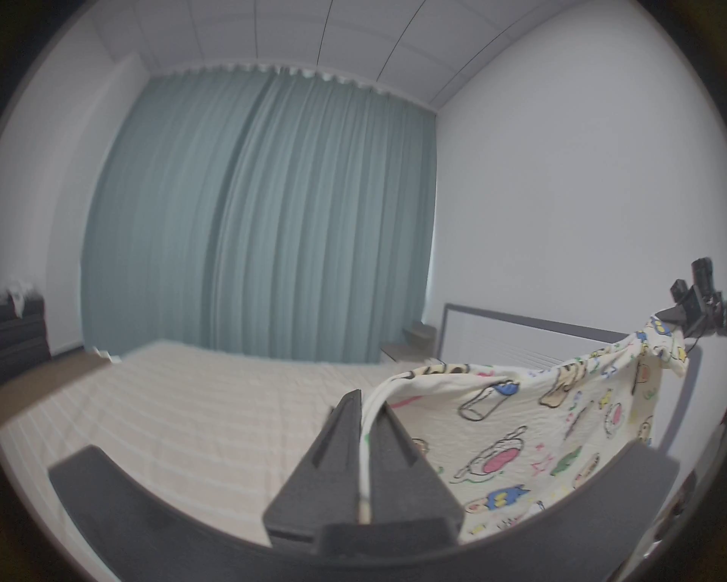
range to the spot at <456, 301>:
132cm.
depth at the spot at <424, 301>:
173cm.
closer to camera (the spot at <515, 291> vs the spot at <350, 215>):
The spot at <515, 291>.
sensor-to-spot at <361, 286> distance:
152cm.
measured distance the spot at <456, 301> to the spot at <515, 291>:
48cm.
the spot at <352, 343> distance from lens:
152cm.
the spot at <363, 318> distance from lens:
154cm.
distance between the spot at <350, 215> and the spot at <352, 343>:
99cm.
